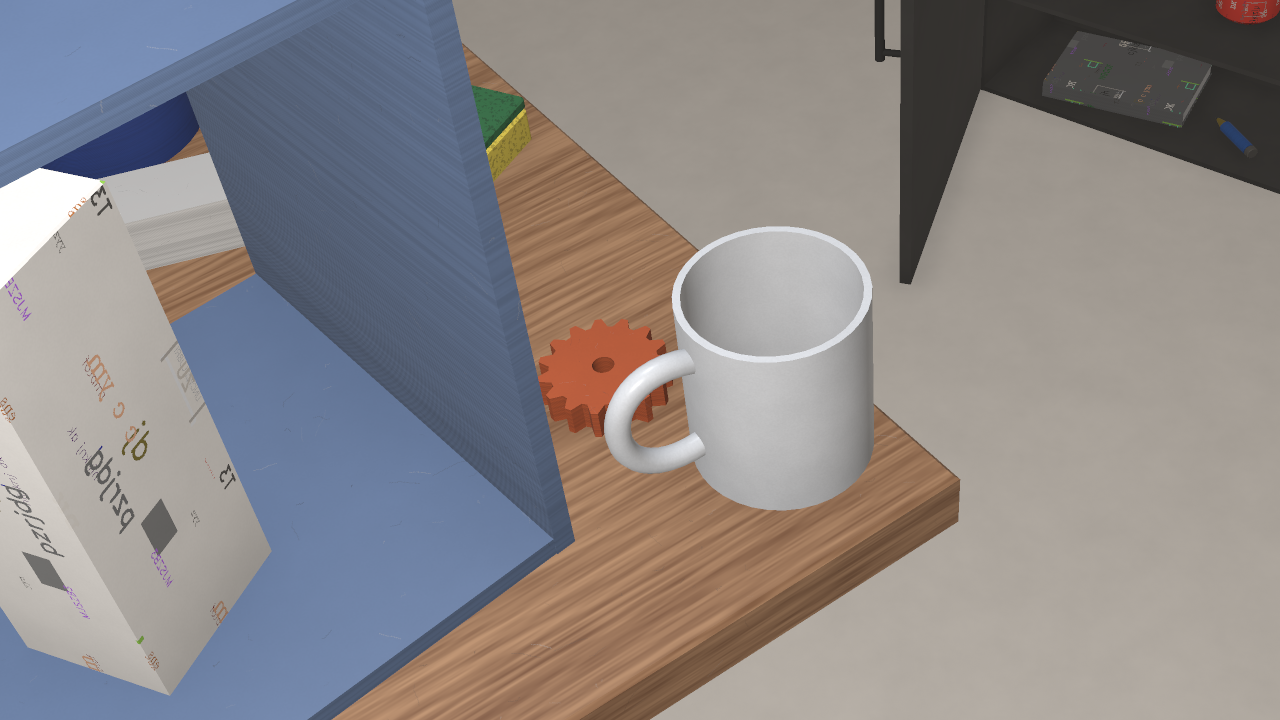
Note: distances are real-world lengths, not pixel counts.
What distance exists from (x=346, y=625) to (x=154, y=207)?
10.30 inches

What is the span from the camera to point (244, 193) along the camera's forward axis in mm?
671

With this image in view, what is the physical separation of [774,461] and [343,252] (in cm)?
18.4

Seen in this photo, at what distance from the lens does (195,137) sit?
826 millimetres

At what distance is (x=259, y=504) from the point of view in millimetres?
626

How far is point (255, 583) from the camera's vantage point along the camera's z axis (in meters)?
0.598

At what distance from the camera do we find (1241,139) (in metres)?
2.007

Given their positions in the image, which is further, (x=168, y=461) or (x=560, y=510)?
(x=560, y=510)

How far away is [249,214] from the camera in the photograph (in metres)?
0.683

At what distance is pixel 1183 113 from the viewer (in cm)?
204.4

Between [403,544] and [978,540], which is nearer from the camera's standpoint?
[403,544]

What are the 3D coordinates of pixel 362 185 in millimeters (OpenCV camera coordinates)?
(-97, -61, 549)

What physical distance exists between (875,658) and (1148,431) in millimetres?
421

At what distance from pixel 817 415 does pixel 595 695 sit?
128mm

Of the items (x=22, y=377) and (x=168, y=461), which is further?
(x=168, y=461)

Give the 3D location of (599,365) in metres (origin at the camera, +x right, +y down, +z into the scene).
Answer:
(-0.017, 0.002, 0.659)

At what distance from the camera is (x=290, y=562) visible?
60.3 cm
